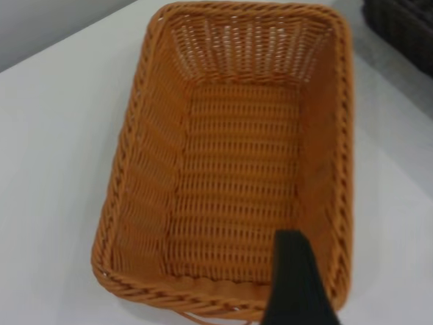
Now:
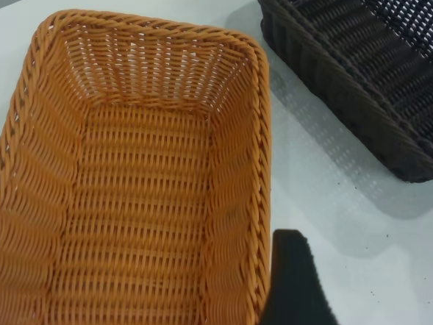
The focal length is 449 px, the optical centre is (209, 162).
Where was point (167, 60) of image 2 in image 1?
[258, 38]
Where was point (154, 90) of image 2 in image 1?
[247, 67]
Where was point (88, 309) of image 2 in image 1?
[199, 248]
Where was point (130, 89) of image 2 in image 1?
[226, 67]
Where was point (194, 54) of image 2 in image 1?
[281, 29]
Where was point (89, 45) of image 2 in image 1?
[191, 32]
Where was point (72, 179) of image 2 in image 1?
[182, 145]
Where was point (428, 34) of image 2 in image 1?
out of view
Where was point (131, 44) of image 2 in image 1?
[226, 27]
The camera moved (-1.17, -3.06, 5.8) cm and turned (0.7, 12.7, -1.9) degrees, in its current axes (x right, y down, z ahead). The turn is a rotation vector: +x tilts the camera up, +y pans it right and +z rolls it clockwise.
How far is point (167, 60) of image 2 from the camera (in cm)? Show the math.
In image 1: (258, 38)
Lens distortion: small
Without the rotation = (258, 38) rotated by (-0.7, -12.7, 1.9) degrees = (162, 44)
Parallax in y = 44 - 60 = -16 px
Pixels from centre = 44 - 162 = -118 px
Depth = (focal length * move down - pixels from centre * move ahead) / parallax = (449 * (-3.06) - (-118) * 5.8) / (-16) = (-1373.94 - (-684.4)) / (-16) = -689.54 / (-16) = 43.1 cm
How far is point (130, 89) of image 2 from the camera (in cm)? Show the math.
In image 1: (226, 67)
Lens distortion: small
Without the rotation = (226, 67) rotated by (-0.7, -12.7, 1.9) degrees = (129, 70)
Parallax in y = 70 - 89 = -19 px
Pixels from centre = 70 - 162 = -92 px
Depth = (focal length * move down - pixels from centre * move ahead) / parallax = (449 * (-3.06) - (-92) * 5.8) / (-19) = (-1373.94 - (-533.6)) / (-19) = -840.34 / (-19) = 44.2 cm
